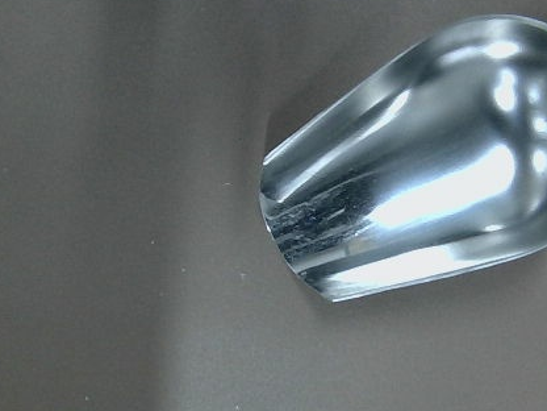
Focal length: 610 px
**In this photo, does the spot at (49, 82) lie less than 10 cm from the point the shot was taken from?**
no

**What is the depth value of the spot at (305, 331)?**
That's 28.1 cm.

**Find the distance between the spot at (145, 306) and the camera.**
About 28.1 cm.

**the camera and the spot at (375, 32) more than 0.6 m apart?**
no

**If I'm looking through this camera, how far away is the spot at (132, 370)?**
28.2 cm, roughly.

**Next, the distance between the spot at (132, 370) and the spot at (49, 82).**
Straight line: 13.4 cm.

